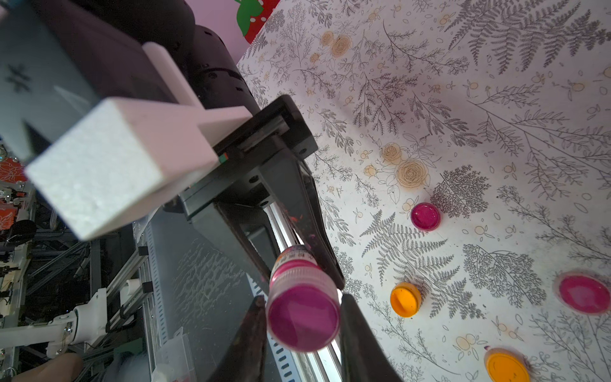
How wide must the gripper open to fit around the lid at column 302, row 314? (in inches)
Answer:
1.1 inches
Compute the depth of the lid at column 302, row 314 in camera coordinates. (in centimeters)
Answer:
8.4 centimeters
